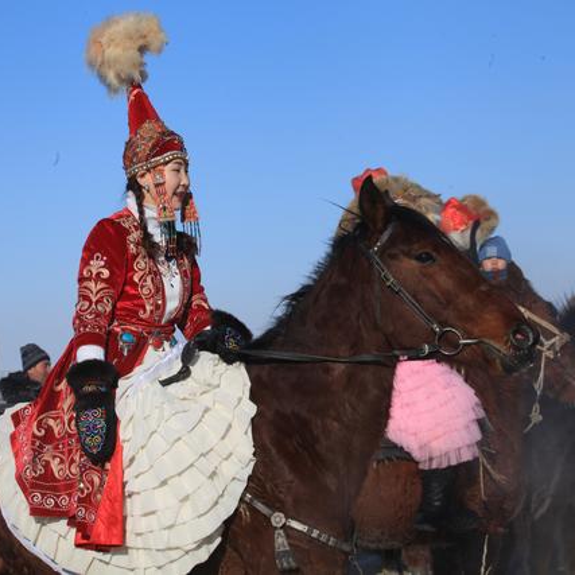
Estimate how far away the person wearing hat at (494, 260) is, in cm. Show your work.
Edges: (494, 234), (494, 279)
Real size ≈ 35.4 cm
Apparent size = 279 - 234 = 45 px
Focal length ≈ 1020 px
Depth = focal length · real size / apparent size = 1020 · 35.4 / 45 = 802.4 cm
